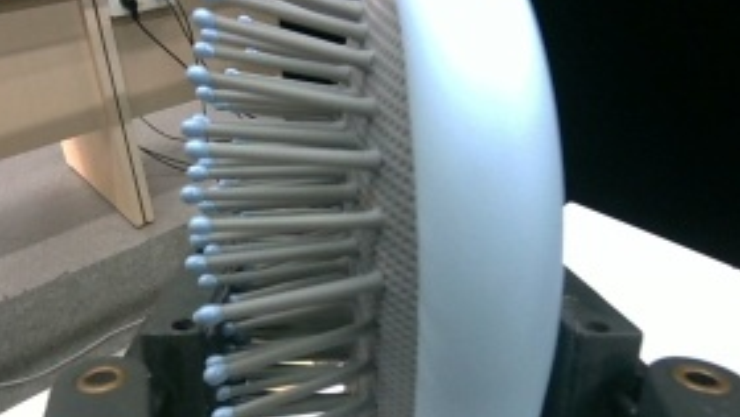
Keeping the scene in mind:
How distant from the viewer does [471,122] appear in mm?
62

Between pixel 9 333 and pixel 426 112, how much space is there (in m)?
1.52

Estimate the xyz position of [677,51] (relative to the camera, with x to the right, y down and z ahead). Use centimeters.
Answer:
(46.2, -23.6, 92.3)

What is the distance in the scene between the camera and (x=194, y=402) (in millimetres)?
77

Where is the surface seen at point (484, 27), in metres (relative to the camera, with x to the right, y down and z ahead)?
(0.012, -0.019, 0.064)

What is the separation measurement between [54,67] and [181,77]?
34.1cm

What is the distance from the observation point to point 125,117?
149.6 centimetres

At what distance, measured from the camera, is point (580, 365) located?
0.08m

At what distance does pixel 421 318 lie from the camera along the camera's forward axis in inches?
2.58

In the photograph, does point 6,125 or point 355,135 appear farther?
point 6,125

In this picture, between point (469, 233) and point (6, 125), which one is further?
point (6, 125)

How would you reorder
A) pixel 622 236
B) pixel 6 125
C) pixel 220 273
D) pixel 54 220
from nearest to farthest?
pixel 220 273, pixel 622 236, pixel 6 125, pixel 54 220

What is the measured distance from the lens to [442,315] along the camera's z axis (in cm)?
6.4

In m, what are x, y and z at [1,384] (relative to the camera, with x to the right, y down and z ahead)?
(-0.801, 0.381, 1.154)

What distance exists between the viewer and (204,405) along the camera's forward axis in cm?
7.7

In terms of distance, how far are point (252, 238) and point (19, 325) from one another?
1500 millimetres

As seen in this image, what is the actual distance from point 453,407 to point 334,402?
20 millimetres

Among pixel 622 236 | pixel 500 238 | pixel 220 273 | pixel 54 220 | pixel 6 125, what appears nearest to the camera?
pixel 500 238

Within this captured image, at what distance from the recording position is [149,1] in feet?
4.62

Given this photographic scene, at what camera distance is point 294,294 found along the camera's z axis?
77mm

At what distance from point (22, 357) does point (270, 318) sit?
4.634ft

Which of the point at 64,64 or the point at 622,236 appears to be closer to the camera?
the point at 622,236

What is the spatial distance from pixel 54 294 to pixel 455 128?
5.216ft
